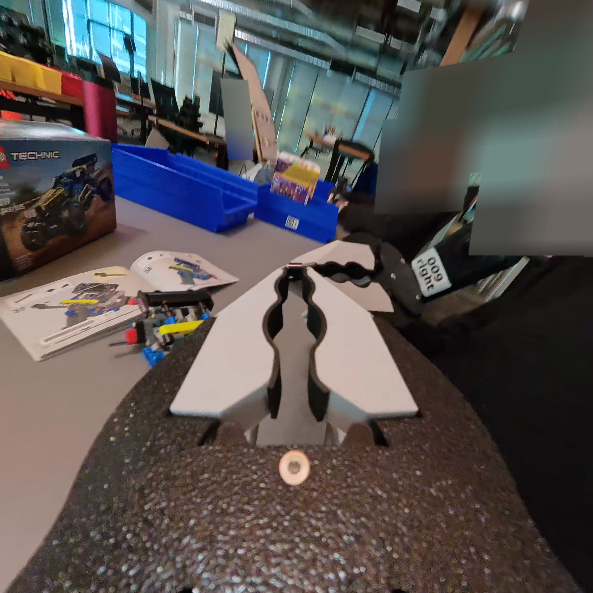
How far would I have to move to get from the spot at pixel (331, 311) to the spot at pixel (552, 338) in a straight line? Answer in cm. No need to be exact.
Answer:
22 centimetres.
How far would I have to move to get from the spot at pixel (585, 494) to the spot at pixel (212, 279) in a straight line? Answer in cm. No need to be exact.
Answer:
41 centimetres.
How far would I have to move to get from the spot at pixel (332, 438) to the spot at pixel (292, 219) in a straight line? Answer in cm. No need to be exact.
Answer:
70 centimetres.
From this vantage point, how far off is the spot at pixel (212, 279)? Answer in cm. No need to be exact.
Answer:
39 centimetres.
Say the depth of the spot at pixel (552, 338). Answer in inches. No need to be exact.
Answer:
8 inches.
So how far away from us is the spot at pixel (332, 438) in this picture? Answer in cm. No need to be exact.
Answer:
25 centimetres.
